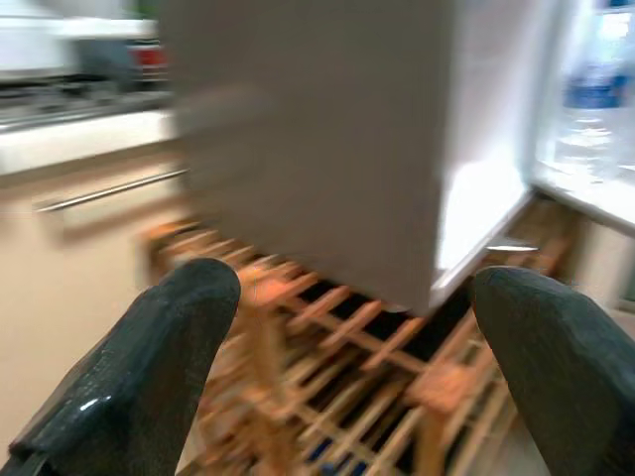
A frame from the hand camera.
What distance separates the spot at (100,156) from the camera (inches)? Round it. I'd estimate 21 inches.
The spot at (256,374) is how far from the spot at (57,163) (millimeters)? They're about 366 millimeters apart.
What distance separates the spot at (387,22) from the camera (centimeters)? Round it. 30 centimeters.
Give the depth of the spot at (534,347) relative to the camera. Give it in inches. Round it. I'd estimate 3 inches.
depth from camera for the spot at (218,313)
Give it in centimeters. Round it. Maybe 9 centimeters.
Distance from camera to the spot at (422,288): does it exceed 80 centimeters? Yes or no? no
